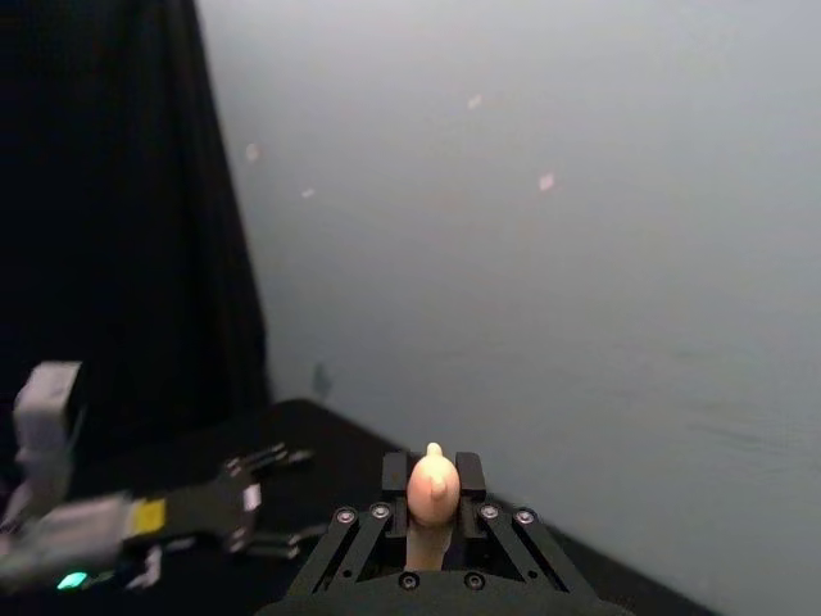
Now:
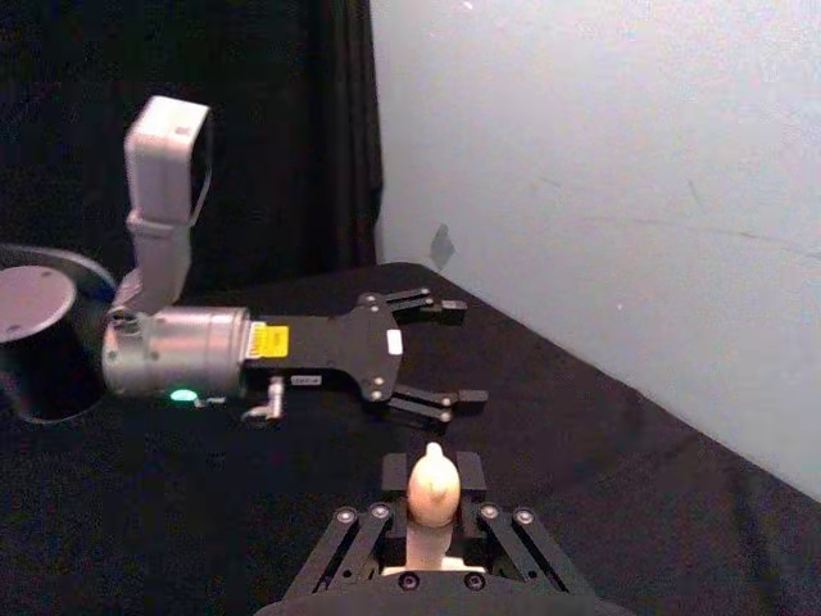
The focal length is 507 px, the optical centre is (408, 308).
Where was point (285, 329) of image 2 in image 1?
[160, 504]
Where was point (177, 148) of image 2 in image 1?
[53, 407]
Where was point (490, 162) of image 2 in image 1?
[345, 311]
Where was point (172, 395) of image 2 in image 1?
[61, 584]
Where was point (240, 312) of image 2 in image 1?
[121, 496]
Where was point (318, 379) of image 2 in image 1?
[191, 540]
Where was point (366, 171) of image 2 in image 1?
[248, 321]
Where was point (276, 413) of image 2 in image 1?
[151, 581]
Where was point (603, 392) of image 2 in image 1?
hidden
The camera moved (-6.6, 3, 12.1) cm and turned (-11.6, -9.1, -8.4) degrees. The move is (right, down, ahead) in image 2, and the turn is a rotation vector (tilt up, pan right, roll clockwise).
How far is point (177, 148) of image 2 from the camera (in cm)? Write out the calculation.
In image 1: (53, 407)
Lens distortion: small
Corrected for the turn = (53, 407) rotated by (11.6, 9.1, 8.4) degrees = (162, 257)
Shift in y = 257 - 148 = 109 px
Pixels from centre = 257 - 308 = -51 px
Depth = (focal length × move down - pixels from centre × move ahead) / shift = (507 × 3 - (-51) × 12.1) / 109 = (1521 - (-617.1)) / 109 = 2138.1 / 109 = 19.6 cm
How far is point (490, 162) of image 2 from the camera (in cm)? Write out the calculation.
In image 1: (345, 311)
Lens distortion: small
Corrected for the turn = (345, 311) rotated by (11.6, 9.1, 8.4) degrees = (433, 204)
Shift in x = 433 - 490 = -57 px
Pixels from centre = 433 - 408 = 25 px
Depth = (focal length × move right - pixels from centre × move ahead) / shift = (507 × (-6.6) - 25 × 12.1) / (-57) = (-3346.2 - 302.5) / (-57) = -3648.7 / (-57) = 64.0 cm
